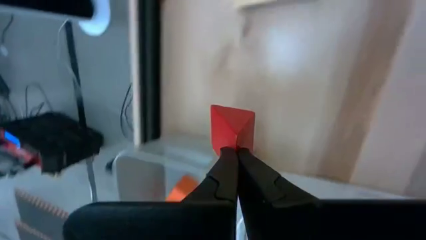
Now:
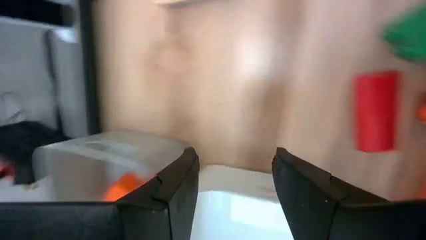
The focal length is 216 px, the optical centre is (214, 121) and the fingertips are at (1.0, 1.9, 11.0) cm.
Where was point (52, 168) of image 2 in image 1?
[122, 173]
